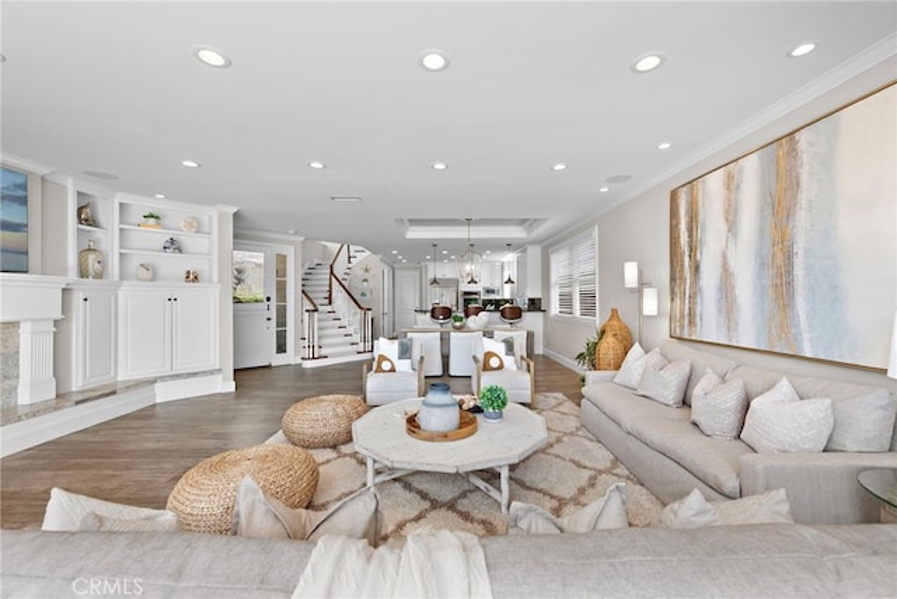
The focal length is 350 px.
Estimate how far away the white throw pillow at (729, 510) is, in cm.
91.3
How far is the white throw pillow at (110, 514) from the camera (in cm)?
86.8
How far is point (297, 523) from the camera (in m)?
0.91
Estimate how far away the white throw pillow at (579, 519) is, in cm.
94.6
